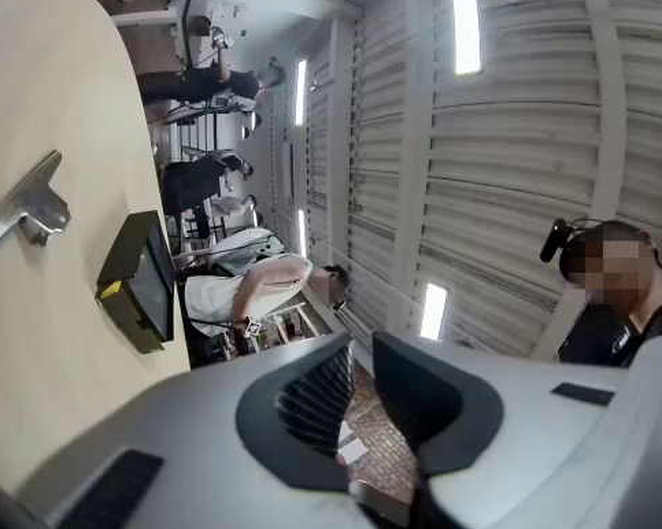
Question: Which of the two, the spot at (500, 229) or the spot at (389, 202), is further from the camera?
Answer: spot at (389, 202)

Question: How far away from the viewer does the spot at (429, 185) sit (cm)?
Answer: 196

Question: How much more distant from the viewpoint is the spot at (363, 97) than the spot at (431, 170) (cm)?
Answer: 49

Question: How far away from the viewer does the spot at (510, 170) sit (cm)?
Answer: 121

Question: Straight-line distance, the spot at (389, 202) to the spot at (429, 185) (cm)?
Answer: 70

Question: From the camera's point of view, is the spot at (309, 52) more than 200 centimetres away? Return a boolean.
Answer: true

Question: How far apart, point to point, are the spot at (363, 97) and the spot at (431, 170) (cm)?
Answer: 163

